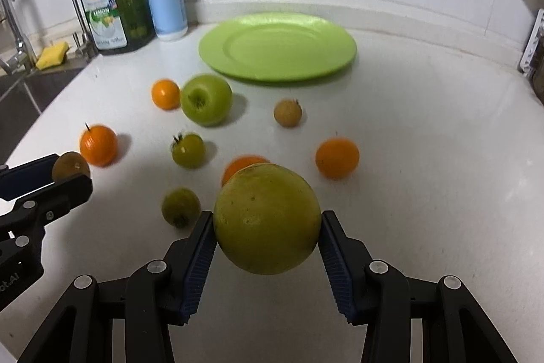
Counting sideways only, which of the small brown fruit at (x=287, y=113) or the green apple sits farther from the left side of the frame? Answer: the small brown fruit
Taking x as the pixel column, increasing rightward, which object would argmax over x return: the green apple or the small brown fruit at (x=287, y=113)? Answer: the small brown fruit
